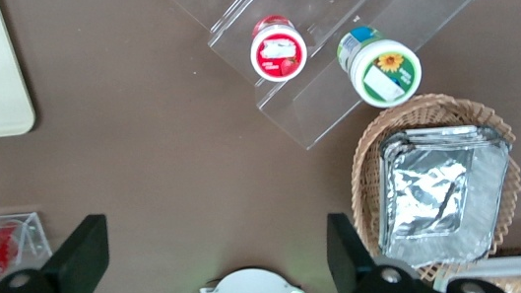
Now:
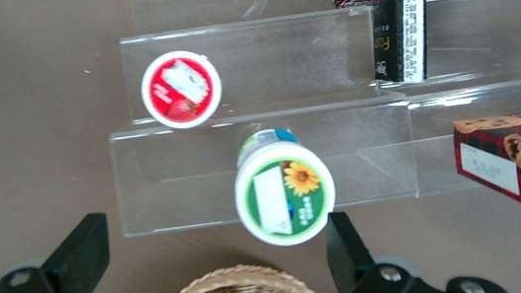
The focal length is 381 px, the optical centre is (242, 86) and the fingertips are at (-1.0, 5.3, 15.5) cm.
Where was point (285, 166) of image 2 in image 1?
[377, 62]
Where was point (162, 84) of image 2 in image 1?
[266, 61]
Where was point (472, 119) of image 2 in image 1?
out of view
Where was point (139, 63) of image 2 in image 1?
[231, 50]
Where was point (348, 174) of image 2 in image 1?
[415, 21]
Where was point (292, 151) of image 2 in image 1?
[375, 51]
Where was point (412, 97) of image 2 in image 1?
out of view
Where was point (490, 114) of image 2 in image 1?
out of view
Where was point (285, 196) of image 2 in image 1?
[388, 77]
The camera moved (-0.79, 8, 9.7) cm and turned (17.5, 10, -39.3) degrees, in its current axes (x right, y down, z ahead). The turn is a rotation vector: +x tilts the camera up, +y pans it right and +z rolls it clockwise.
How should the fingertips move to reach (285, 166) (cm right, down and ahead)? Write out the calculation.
In image 1: (377, 62)
Lens distortion: small
With the camera's turn undone = (377, 62) rotated by (-17.5, -10, 39.3) degrees = (261, 242)
Shift in y = 242 − 166 = 76 px
Pixels from centre = 242 − 86 = 156 px
Depth = (focal length × move down − pixels from centre × move ahead) ÷ shift = (381 × 8 − 156 × 9.7) ÷ 76 = (3048 − 1513.2) ÷ 76 = 1534.8 ÷ 76 = 20.2 cm
Right of the camera = (x − centre x) × depth ÷ focal length = (285 − 242) × 20.2 ÷ 381 = 2.3 cm
Down from the camera = (y − centre y) × depth ÷ focal length = (166 − 86) × 20.2 ÷ 381 = 4.2 cm
Offset = (right, down, depth) − fingertips = (2.3, 4.2, 20.2) − (-1.0, 5.3, 15.5) = (3.3, -1.1, 4.7) cm
Would the fingertips close on that exact spot? no
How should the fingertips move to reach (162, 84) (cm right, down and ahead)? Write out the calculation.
In image 1: (266, 61)
Lens distortion: small
With the camera's turn undone = (266, 61) rotated by (-17.5, -10, 39.3) degrees = (175, 169)
Shift in y = 169 − 84 = 85 px
Pixels from centre = 169 − 86 = 83 px
Depth = (focal length × move down − pixels from centre × move ahead) ÷ shift = (381 × 8 − 83 × 9.7) ÷ 85 = (3048 − 805.1) ÷ 85 = 2242.9 ÷ 85 = 26.4 cm
Right of the camera = (x − centre x) × depth ÷ focal length = (162 − 242) × 26.4 ÷ 381 = -5.5 cm
Down from the camera = (y − centre y) × depth ÷ focal length = (84 − 86) × 26.4 ÷ 381 = -0.1 cm
Offset = (right, down, depth) − fingertips = (-5.5, -0.1, 26.4) − (-1.0, 5.3, 15.5) = (-4.5, -5.4, 10.9) cm
Would the fingertips close on that exact spot? no
